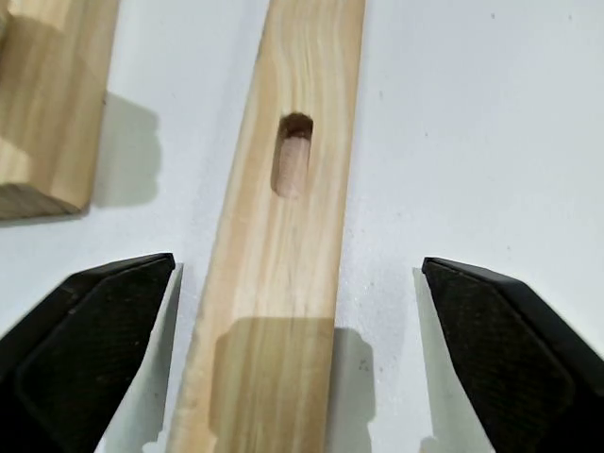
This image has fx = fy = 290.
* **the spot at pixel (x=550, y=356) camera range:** 5.1cm
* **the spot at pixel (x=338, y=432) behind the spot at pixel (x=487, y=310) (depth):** 2.2cm
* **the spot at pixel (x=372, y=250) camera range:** 10.3cm
